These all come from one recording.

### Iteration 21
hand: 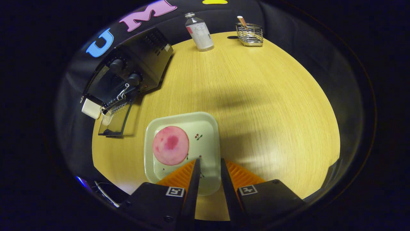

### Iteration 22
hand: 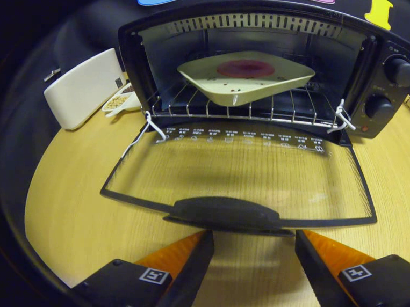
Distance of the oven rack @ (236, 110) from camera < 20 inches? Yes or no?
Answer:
yes
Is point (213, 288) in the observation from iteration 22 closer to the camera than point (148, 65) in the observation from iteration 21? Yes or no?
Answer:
yes
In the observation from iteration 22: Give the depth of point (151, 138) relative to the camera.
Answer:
11.0 inches
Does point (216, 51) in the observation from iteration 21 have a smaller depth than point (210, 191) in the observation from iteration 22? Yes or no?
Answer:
no
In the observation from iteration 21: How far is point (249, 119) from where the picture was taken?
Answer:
6.5 inches
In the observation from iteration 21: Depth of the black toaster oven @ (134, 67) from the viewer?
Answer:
6.4 inches
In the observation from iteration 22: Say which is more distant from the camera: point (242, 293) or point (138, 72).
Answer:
point (138, 72)
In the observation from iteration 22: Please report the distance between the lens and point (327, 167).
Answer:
7.0 inches
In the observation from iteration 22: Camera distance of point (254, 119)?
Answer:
7.8 inches
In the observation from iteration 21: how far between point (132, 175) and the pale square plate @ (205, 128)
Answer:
9.9 inches
